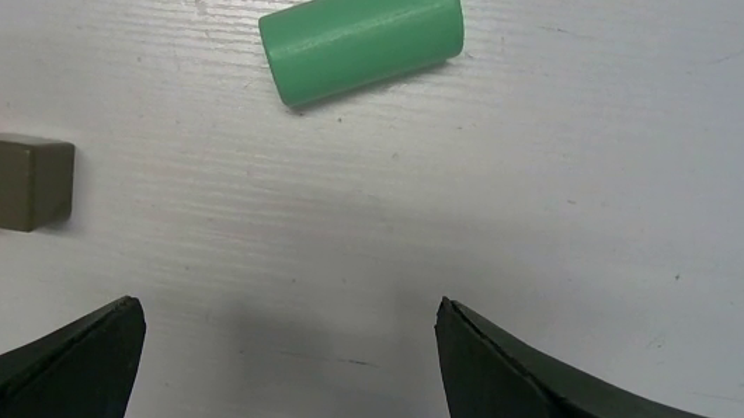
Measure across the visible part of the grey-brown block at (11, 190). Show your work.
Real span ≈ 3.1 cm
Opposite edges: (11, 135), (11, 229)
Span in the image = 229 - 135 = 94 px
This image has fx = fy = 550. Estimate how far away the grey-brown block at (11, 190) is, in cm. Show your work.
Distance = focal length · real span / span in the image = 550 · 3.1 / 94 = 18.1 cm
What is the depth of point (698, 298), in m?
0.205
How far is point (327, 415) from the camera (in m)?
0.222
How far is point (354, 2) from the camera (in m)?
0.165
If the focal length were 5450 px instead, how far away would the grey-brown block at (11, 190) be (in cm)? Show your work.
Distance = focal length · real span / span in the image = 5450 · 3.1 / 94 = 179.7 cm
